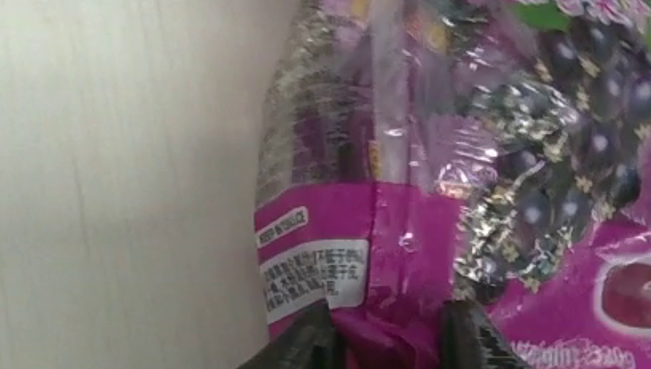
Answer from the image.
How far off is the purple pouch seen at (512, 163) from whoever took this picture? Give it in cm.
Around 14.8 centimeters.
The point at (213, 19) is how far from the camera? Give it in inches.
Around 7.5 inches.
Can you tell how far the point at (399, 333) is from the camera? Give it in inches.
Around 4.9 inches.
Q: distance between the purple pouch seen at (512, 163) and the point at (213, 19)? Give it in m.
Around 0.091 meters.
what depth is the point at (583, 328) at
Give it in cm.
Around 15.0 centimeters.
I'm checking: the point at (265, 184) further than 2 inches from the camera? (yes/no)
Yes.
